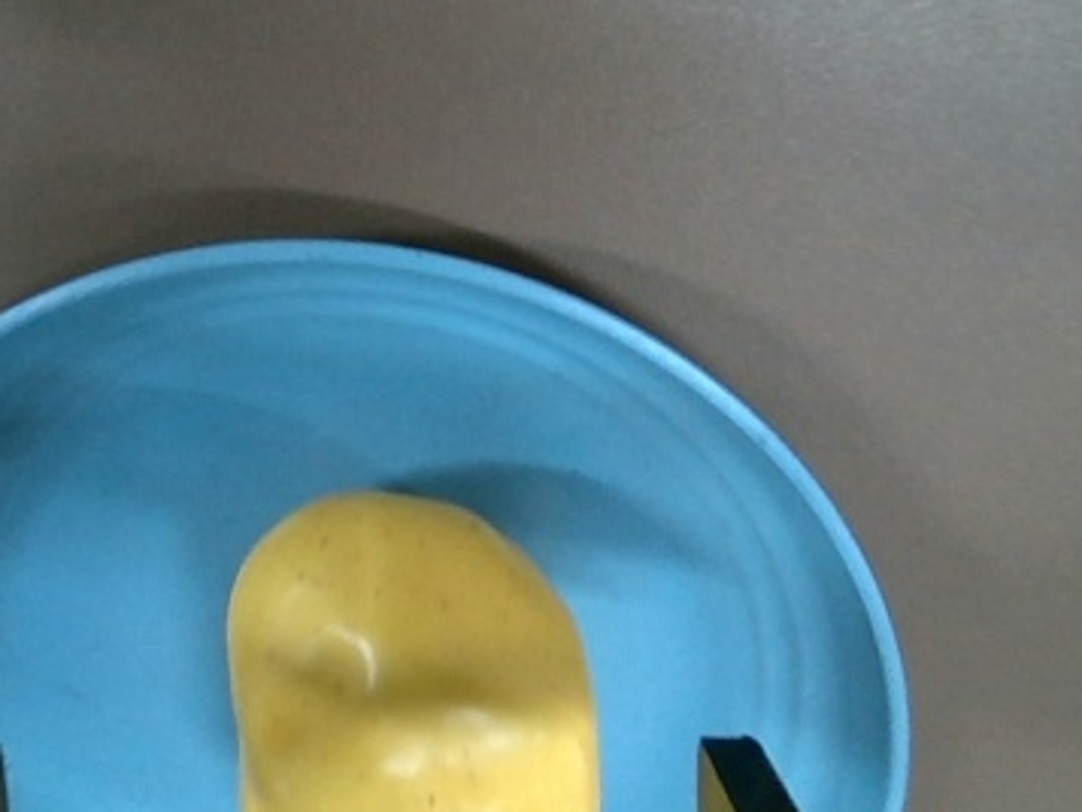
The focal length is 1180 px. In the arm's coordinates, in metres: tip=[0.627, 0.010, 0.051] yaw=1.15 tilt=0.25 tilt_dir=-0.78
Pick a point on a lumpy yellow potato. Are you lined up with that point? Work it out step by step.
Lumpy yellow potato: pixel (407, 658)
Spot straight below the gripper: (362, 725)
Error right in the picture ≈ 0.007 m
Error up in the picture ≈ 0.007 m
Picture right, in the arm's axes = (cos(yaw), sin(yaw)) = (cos(1.15), sin(1.15)) = (0.408, 0.913)
Picture up, in the arm's axes = (-sin(yaw), cos(yaw)) = (-0.913, 0.408)
Move = error right · picture right + error up · picture up = 0.007 · (0.408, 0.913) + 0.007 · (-0.913, 0.408) = (-0.004, 0.009) m
Target = tip + move = (0.627, 0.010) + (-0.004, 0.009) = (0.623, 0.019) m
Distance to move = √((-0.004)² + 0.009²) = 0.010 m
Lined up (within 0.02 m)? 0.010 < 0.02, so yes
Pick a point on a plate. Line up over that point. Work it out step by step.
Plate: pixel (22, 546)
Spot straight below the gripper: (362, 725)
Error right in the picture ≈ -0.069 m
Error up in the picture ≈ 0.002 m
Picture right, in the arm's axes = (cos(yaw), sin(yaw)) = (cos(1.15), sin(1.15)) = (0.408, 0.913)
Picture up, in the arm's axes = (-sin(yaw), cos(yaw)) = (-0.913, 0.408)
Move = error right · picture right + error up · picture up = -0.069 · (0.408, 0.913) + 0.002 · (-0.913, 0.408) = (-0.030, -0.062) m
Target = tip + move = (0.627, 0.010) + (-0.030, -0.062) = (0.597, -0.052) m
Distance to move = √((-0.030)² + (-0.062)²) = 0.069 m
Lined up already (within 0.02 m)? 0.069 ≥ 0.02, so no
